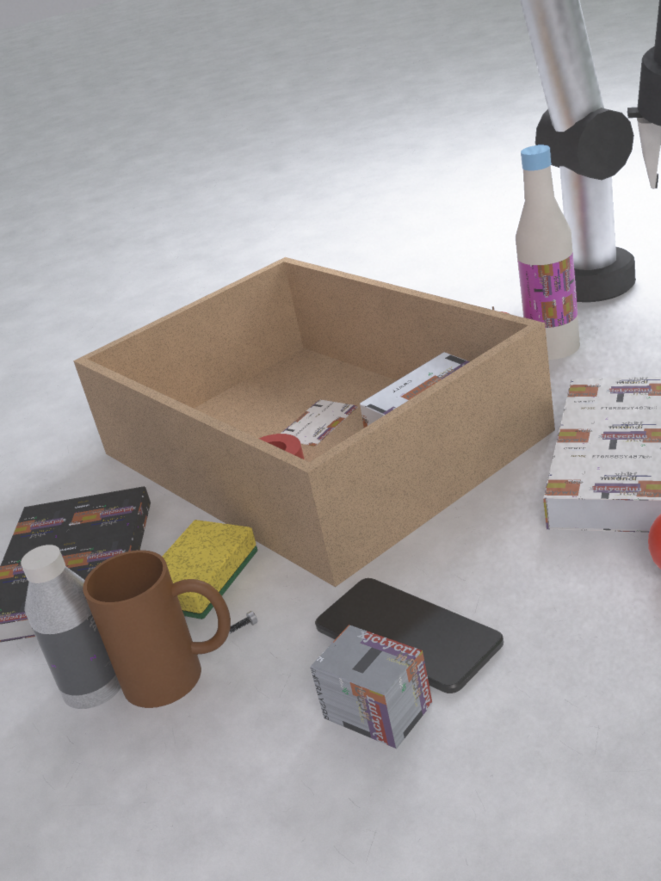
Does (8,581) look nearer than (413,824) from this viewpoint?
No

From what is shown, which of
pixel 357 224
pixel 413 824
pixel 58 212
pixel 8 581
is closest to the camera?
pixel 413 824

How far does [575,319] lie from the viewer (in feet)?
3.88

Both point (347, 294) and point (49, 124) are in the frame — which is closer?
point (347, 294)

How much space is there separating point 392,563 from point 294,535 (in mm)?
89

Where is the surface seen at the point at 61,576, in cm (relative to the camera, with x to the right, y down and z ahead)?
(-20.4, 10.3, 80.5)

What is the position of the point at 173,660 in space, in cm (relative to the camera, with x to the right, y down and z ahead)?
(-12.1, 17.0, 82.1)

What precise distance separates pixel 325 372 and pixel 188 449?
29.4 centimetres

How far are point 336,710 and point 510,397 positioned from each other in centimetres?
37.2

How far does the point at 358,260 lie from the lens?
156.5 cm

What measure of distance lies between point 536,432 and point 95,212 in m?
1.26

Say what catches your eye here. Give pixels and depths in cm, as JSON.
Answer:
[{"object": "bottle", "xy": [67, 630], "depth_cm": 80.8}, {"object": "card", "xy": [319, 422], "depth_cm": 116.6}]

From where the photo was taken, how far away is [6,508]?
114.1 cm

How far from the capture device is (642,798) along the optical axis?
677 millimetres

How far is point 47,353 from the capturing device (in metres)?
1.49

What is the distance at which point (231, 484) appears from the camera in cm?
98.3

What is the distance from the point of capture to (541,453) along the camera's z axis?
1.04 metres

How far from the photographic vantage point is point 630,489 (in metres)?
0.90
